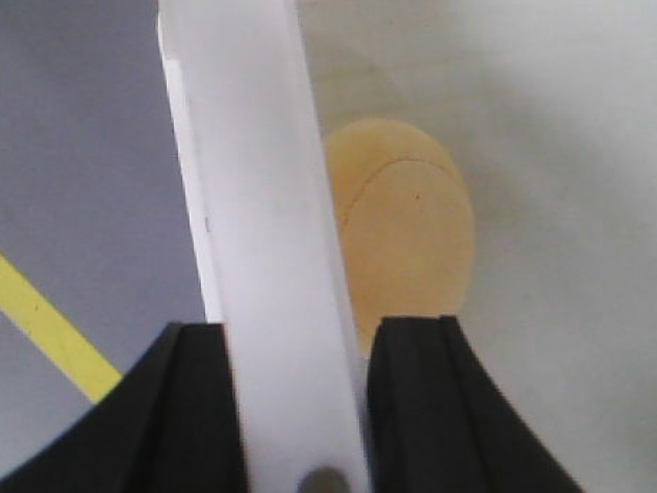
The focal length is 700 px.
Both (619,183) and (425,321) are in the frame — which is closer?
(425,321)

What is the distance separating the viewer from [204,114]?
3.56 inches

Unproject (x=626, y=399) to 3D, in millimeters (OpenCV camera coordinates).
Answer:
(137, 70, 336)

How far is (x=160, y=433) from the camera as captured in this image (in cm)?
8.5

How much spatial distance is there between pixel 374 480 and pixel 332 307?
2.1 cm

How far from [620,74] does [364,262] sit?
7.83 inches

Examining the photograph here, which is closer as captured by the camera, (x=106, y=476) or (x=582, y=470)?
(x=106, y=476)

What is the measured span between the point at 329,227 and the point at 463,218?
0.198 m

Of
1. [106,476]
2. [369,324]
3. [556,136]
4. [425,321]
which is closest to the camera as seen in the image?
[106,476]

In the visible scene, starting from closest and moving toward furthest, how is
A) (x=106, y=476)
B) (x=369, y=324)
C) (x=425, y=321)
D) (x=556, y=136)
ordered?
(x=106, y=476) → (x=425, y=321) → (x=369, y=324) → (x=556, y=136)

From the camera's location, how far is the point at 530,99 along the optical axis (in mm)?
346

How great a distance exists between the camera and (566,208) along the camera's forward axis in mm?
345

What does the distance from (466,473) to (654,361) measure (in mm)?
299

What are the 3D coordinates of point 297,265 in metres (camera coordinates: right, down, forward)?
(-0.004, 0.002, 0.088)

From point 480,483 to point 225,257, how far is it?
38 millimetres

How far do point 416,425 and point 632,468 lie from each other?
0.290 m

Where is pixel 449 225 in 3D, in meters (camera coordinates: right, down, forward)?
(0.047, -0.008, 0.273)

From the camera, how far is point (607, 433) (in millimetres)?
332

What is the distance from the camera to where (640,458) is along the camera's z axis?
33.4cm

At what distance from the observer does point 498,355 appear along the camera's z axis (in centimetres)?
32.7

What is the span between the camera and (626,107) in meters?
0.356

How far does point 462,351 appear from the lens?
0.099 meters

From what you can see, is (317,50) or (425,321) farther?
(317,50)
